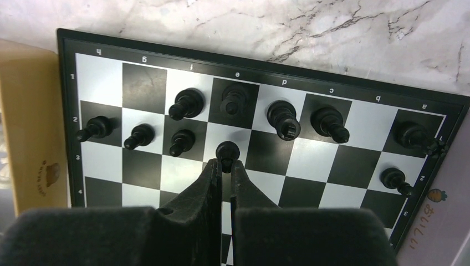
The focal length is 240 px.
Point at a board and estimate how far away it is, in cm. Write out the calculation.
Pixel: (126, 76)
Opposite edges: (64, 116), (434, 176)
Size in pixels = √((434 − 64)² + (176 − 116)²) = 375 px
True size ≈ 27.8 cm
Distance from the camera = focal length × true size / size in pixels = 240 × 27.8 / 375 = 17.8 cm
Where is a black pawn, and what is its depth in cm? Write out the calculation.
Pixel: (98, 128)
Opposite edges: (76, 133), (111, 124)
Size in pixels = √((111 − 76)² + (133 − 124)²) = 36 px
True size ≈ 2.4 cm
Distance from the camera = focal length × true size / size in pixels = 240 × 2.4 / 36 = 16.0 cm
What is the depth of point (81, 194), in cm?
20.0
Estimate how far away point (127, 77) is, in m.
0.166
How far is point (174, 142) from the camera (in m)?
0.169
